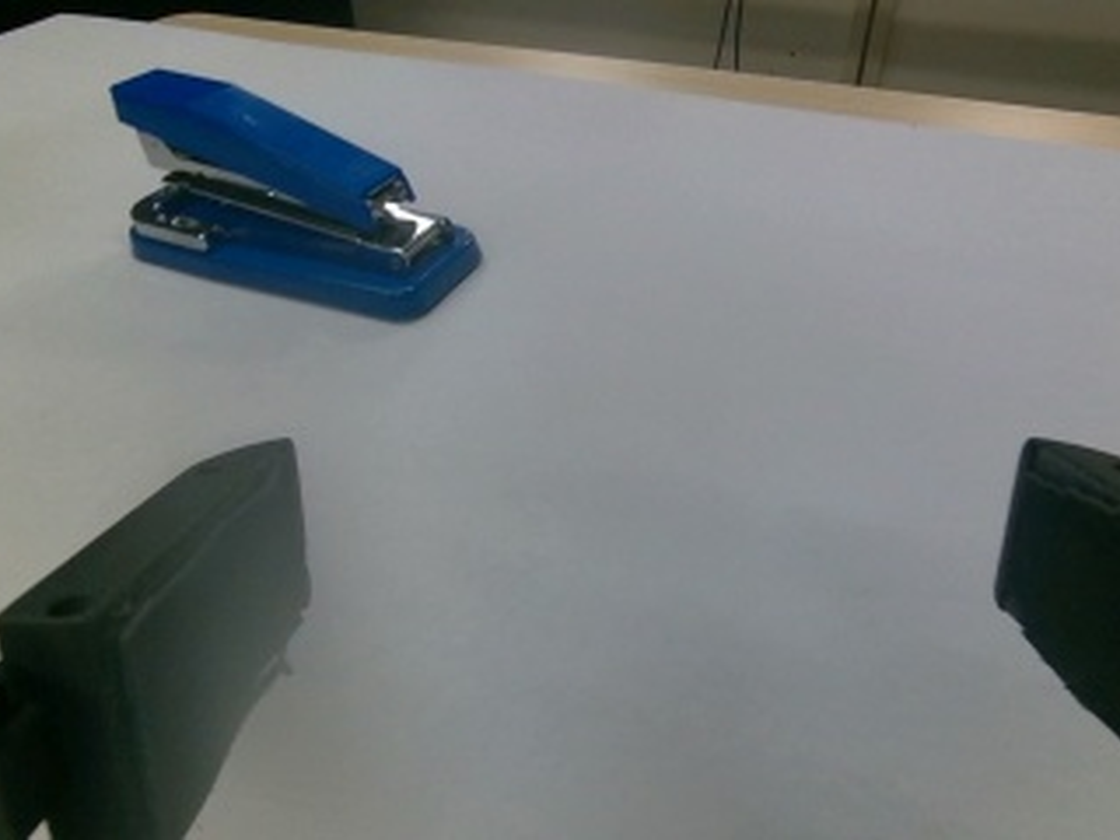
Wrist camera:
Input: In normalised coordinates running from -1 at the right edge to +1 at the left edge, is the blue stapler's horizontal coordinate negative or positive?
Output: positive
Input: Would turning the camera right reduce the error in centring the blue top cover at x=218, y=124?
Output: no
